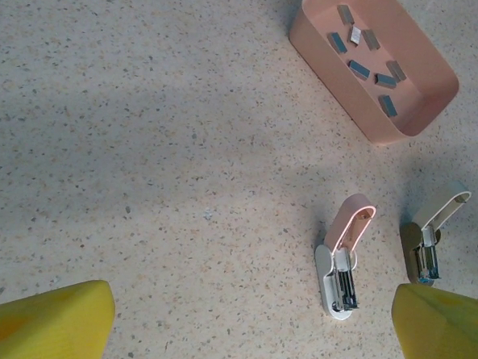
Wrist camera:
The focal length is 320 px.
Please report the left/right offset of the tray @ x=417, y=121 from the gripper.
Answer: For the tray @ x=417, y=121: 7.3 inches to the right.
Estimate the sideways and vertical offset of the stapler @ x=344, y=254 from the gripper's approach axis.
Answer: Aligning the claw with the stapler @ x=344, y=254 in the tool frame takes 3.2 inches to the right and 4.2 inches down.
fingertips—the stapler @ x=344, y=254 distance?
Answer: 8.0 inches in a straight line.
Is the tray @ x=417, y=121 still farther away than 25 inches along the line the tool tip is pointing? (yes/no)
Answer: No.
